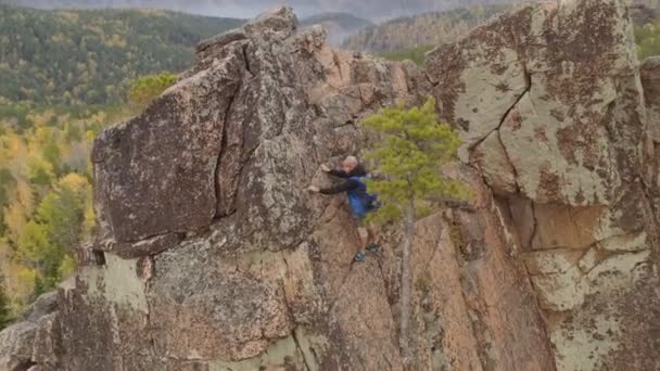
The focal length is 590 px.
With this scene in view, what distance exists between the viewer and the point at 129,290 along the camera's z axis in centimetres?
1451

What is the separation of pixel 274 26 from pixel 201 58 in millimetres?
2331

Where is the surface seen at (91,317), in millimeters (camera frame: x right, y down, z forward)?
(-6304, 3490, 15555)

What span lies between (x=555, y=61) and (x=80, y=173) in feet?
212

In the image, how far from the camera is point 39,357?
56.5ft

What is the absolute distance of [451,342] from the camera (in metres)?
15.5

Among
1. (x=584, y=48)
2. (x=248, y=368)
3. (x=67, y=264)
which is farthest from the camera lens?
(x=67, y=264)

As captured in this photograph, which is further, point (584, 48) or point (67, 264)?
point (67, 264)

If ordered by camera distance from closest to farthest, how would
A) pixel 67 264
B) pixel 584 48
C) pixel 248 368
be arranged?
pixel 248 368 < pixel 584 48 < pixel 67 264

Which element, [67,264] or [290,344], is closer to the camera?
[290,344]

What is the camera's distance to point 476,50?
56.4 ft

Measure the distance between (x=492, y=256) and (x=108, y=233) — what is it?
10.8 m

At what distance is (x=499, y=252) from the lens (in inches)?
698

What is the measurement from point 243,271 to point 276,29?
755 centimetres

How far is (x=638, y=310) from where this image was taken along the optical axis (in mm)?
17500

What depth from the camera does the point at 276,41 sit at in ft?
50.8

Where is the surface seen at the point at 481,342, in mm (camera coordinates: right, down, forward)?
(4226, 4377, 16406)

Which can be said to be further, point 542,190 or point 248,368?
point 542,190

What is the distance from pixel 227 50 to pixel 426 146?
5.79 meters

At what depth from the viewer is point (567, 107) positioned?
643 inches

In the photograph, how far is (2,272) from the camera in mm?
49219

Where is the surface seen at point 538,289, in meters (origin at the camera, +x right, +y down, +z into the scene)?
(6.52, 3.23, 18.34)

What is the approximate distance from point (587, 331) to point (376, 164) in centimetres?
881
